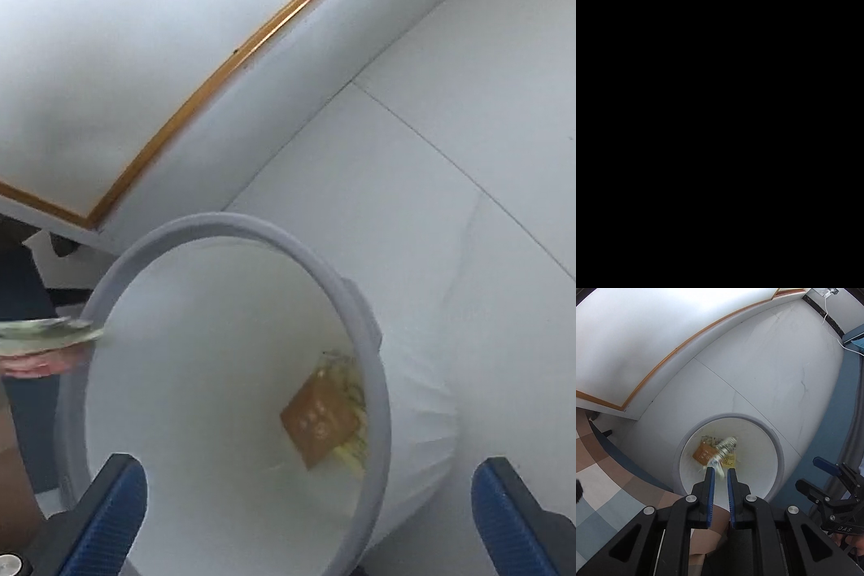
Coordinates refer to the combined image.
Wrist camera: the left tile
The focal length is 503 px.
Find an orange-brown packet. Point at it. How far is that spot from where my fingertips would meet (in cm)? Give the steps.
Where the fingertips would meet: pixel (314, 466), depth ≈ 12.9 cm
Orange-brown packet: pixel (320, 418), depth ≈ 38.6 cm
Forward = object depth − fingertip depth = 38.6 − 12.9 = 25.7 cm
Right of the fingertips ≈ 0.6 cm
Down from the fingertips ≈ 3.4 cm
Total distance = √(forward² + right² + down²) = √(25.7² + 0.6² + 3.4²) = 25.9 cm
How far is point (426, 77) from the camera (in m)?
0.426
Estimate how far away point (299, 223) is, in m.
0.464
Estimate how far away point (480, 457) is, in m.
0.345
